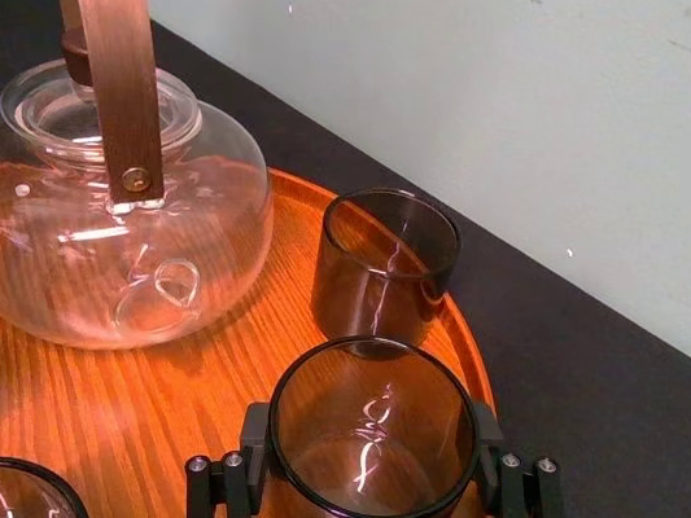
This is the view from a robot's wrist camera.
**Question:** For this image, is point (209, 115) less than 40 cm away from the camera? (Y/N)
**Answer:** Y.

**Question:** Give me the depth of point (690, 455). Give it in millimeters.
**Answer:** 239 mm.

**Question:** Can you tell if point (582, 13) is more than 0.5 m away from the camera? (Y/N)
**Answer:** N.

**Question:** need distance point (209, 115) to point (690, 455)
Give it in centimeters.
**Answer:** 28 cm.

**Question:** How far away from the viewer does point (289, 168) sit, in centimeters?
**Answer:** 38 cm.

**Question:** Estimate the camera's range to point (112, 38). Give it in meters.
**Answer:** 0.15 m.

